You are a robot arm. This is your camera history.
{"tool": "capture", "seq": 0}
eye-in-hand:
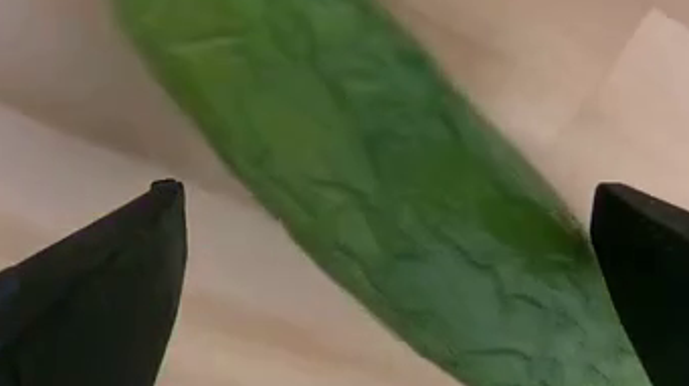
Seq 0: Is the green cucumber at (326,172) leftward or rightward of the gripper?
The side of the gripper that the green cucumber at (326,172) is on is the left.
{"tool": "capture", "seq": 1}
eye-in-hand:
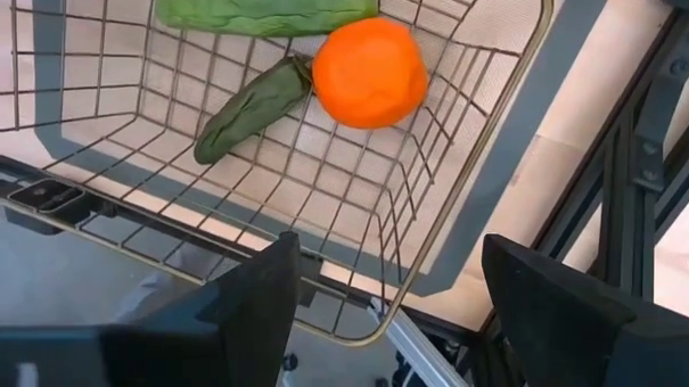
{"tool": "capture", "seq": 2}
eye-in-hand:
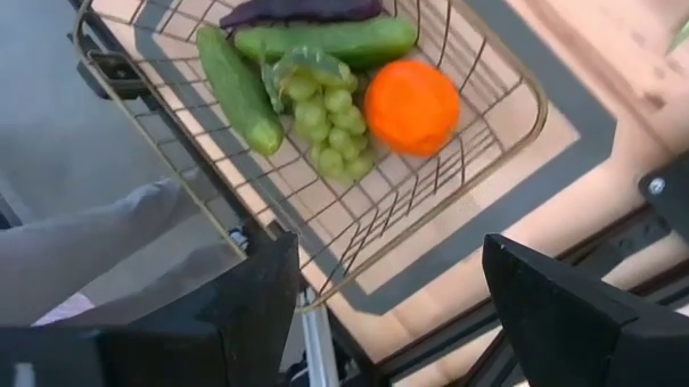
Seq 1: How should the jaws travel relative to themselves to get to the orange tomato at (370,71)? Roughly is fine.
Expressed in the hand's own frame, the displacement to the orange tomato at (370,71) is 0 in to the left, 2 in up and 5 in forward.
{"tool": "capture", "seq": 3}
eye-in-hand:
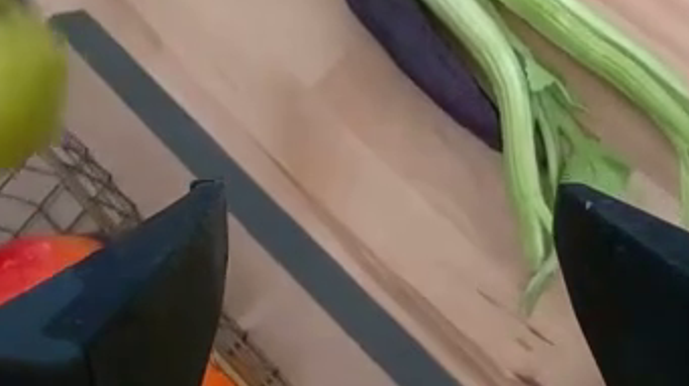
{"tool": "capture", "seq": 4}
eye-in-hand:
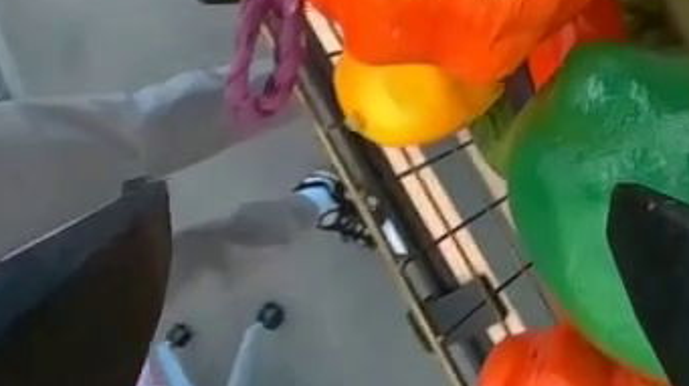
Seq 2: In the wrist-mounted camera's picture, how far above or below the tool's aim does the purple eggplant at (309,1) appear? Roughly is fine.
Seen from the wrist camera, the purple eggplant at (309,1) sits off the gripper axis vertically, at 4 in up.
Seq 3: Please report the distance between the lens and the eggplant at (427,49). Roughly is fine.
The distance between the lens and the eggplant at (427,49) is 15 in.
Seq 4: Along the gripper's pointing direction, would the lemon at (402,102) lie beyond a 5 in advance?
no
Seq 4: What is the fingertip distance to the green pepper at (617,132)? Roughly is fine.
The green pepper at (617,132) is located 2 in from the end effector's fingertips.
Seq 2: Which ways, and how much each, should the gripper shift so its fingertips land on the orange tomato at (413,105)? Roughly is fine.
The fingertips will meet the orange tomato at (413,105) after a gripper-frame move of 1 in to the right, 1 in up and 7 in forward.
